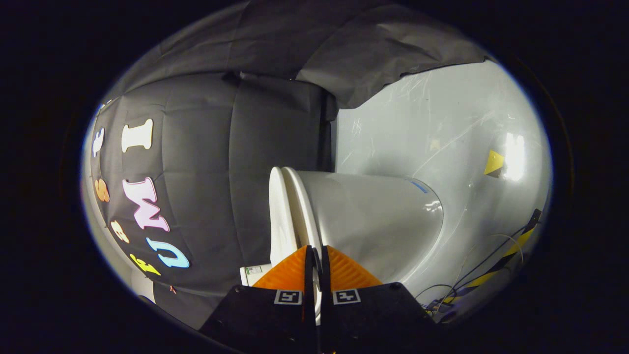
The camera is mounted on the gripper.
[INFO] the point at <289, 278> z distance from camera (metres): 0.084
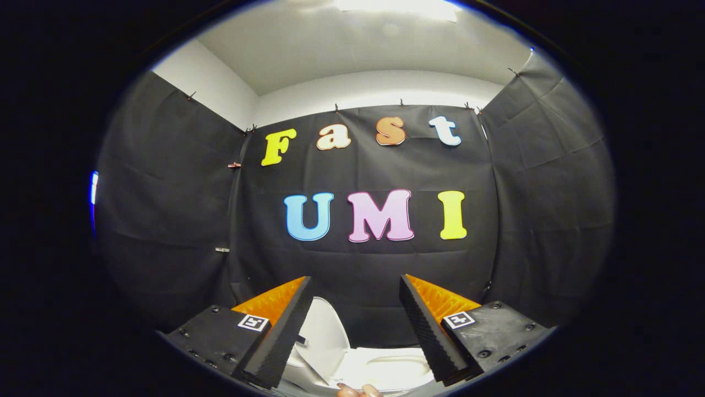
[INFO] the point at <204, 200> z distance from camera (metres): 0.862
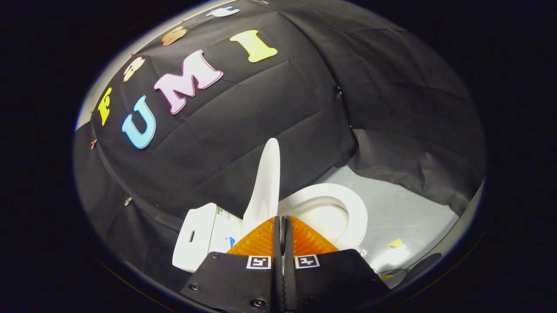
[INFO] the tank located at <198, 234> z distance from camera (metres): 0.343
